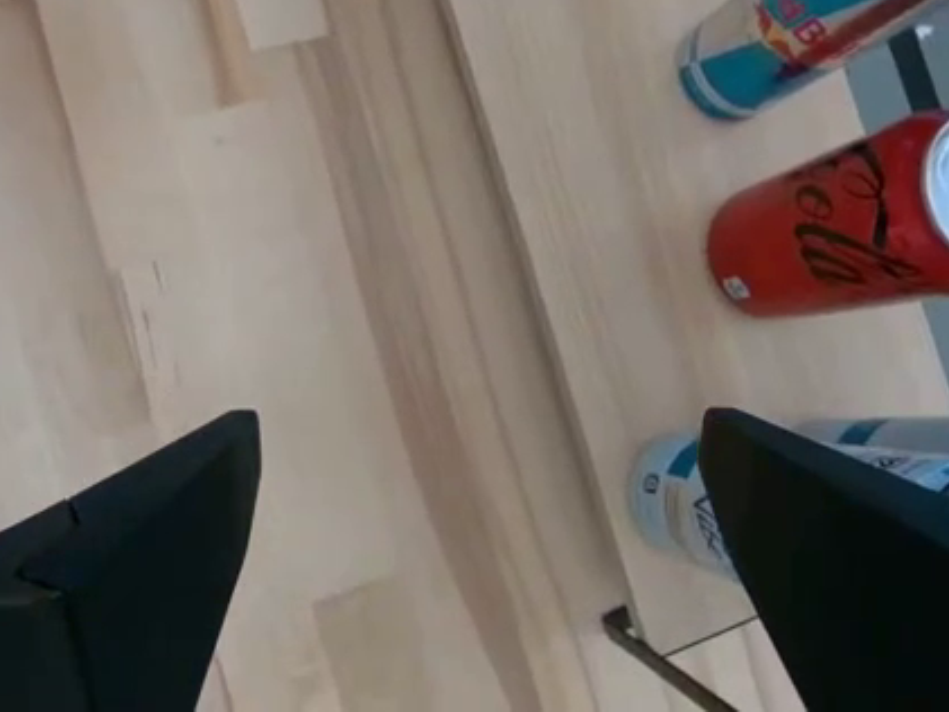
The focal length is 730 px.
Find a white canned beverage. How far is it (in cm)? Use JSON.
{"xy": [675, 512], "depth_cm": 29.4}
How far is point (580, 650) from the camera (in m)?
0.37
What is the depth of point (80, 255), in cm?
34.1
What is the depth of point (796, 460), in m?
0.09
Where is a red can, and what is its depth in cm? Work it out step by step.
Position in the image: (918, 212)
Opposite edges: (876, 137), (897, 297)
Apparent size = sqrt((897 - 876)^2 + (297 - 137)^2) = 161 px
Real size: about 5.7 cm
Depth = focal length * real size / apparent size = 730 * 5.7 / 161 = 25.8 cm
